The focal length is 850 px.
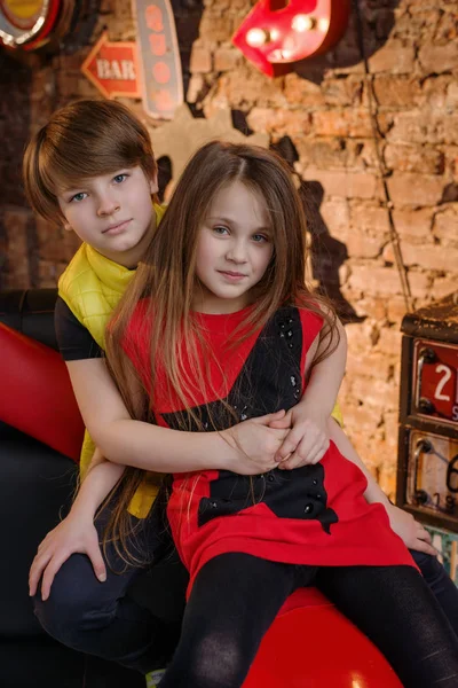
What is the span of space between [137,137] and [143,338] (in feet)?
1.35

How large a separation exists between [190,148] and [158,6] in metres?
0.51

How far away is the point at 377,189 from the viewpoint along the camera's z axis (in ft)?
8.59

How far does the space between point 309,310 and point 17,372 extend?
2.64 feet

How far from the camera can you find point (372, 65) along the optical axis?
254 centimetres

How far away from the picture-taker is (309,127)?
273 centimetres

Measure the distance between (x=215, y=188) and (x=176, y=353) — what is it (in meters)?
0.30

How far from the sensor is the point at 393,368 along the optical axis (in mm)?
2729

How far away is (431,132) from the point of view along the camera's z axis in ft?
8.12

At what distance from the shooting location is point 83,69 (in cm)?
326

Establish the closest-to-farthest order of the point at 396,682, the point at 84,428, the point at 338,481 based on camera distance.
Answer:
the point at 396,682 → the point at 338,481 → the point at 84,428

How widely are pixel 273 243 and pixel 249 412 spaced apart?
307 millimetres

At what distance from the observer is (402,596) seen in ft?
4.49

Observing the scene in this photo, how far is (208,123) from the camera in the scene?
2.92 metres

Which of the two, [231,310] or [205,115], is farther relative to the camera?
[205,115]

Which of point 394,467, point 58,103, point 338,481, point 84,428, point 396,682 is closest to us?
point 396,682

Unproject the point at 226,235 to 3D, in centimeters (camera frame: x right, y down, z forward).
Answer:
(-1, -19, 150)

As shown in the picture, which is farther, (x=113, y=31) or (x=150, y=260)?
(x=113, y=31)

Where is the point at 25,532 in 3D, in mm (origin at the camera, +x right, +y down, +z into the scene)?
(-467, 433, 1956)

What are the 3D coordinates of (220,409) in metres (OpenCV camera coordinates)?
(-0.02, 0.12, 1.53)

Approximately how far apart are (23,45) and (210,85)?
849 millimetres

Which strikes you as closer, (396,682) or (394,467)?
(396,682)

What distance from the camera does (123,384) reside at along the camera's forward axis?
1.59 m
